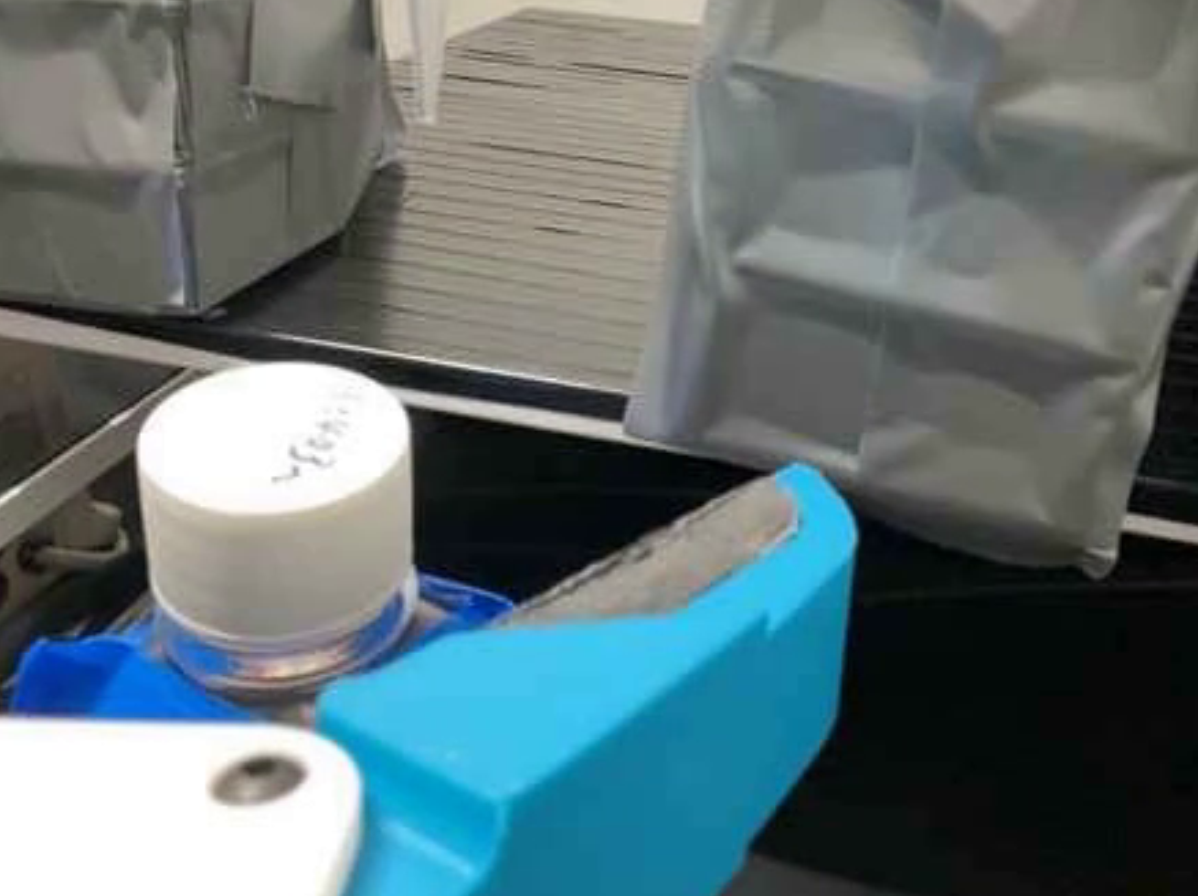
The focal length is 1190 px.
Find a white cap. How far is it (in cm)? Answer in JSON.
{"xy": [275, 467], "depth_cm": 17.1}
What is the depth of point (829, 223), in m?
0.207
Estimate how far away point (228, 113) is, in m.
0.274
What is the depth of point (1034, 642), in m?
0.414
